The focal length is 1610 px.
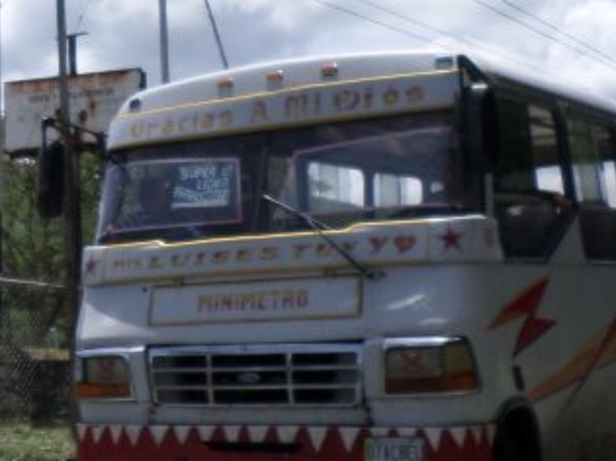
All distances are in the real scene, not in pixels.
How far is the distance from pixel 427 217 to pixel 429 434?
45.9 inches

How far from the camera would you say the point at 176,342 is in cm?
928

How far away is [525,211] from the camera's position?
9.34m

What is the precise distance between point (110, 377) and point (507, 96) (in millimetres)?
2869

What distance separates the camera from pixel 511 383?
893cm

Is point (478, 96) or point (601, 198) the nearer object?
point (478, 96)

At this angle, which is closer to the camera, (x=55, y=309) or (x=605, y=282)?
(x=605, y=282)

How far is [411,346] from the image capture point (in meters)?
8.55

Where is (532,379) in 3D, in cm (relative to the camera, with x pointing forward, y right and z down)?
(928, 130, 87)

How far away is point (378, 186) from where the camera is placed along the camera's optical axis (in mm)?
8855

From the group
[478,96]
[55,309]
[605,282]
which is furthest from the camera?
[55,309]

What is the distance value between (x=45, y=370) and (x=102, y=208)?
7257 mm

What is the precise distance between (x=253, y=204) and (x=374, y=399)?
1386 mm

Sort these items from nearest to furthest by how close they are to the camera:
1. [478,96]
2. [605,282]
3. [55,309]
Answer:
[478,96], [605,282], [55,309]

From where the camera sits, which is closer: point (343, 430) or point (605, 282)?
point (343, 430)

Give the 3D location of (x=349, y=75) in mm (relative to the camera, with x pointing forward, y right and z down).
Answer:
(9190, 235, -888)

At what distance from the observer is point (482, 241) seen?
863 cm

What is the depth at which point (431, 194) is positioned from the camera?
8.76 meters

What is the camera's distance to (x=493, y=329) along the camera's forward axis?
28.7ft

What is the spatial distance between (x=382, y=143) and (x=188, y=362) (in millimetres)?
1688

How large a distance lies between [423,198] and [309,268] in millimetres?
739

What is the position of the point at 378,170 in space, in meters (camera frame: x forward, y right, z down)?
(8.90, 0.39, -0.33)

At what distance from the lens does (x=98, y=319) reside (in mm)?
9642
